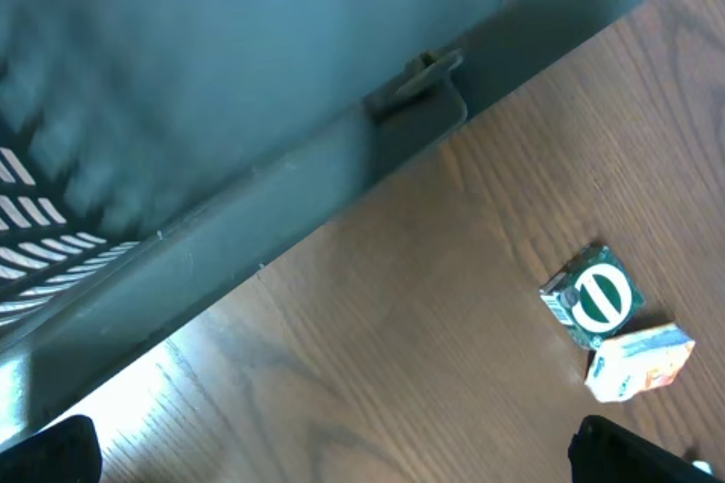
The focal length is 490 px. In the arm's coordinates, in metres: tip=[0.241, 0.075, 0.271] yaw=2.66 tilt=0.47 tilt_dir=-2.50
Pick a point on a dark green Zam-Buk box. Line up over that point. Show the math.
Dark green Zam-Buk box: pixel (591, 295)
Going straight down, the gripper lands at: (250, 305)
Gap right in the image ≈ 0.273 m
Gap up in the image ≈ 0.007 m
Image right, in the arm's axes = (cos(yaw), sin(yaw)) = (cos(2.66), sin(2.66)) = (-0.886, 0.463)
Image up, in the arm's axes = (-sin(yaw), cos(yaw)) = (-0.463, -0.886)
Move = gap right · image right + gap up · image up = 0.273 · (-0.886, 0.463) + 0.007 · (-0.463, -0.886) = (-0.245, 0.120) m
New position = tip + move = (0.241, 0.075) + (-0.245, 0.120) = (-0.004, 0.195) m
Distance to move = √((-0.245)² + 0.120²) = 0.273 m
Lined up already (within 0.02 m)? 0.273 ≥ 0.02, so no
